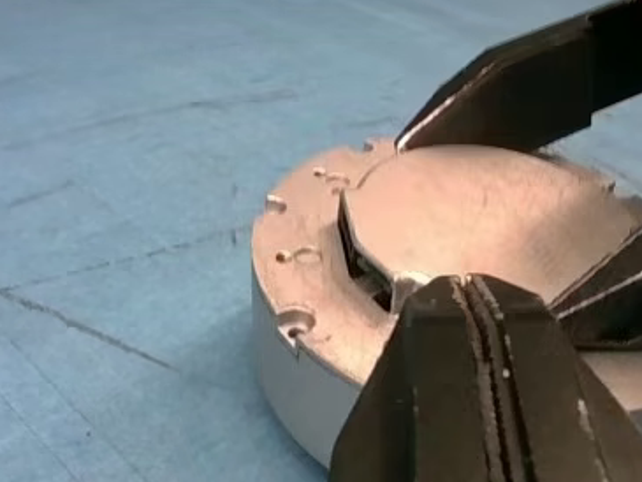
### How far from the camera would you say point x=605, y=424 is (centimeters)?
6.4

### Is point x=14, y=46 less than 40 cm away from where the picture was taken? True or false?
True.

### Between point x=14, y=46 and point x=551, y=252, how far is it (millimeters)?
274

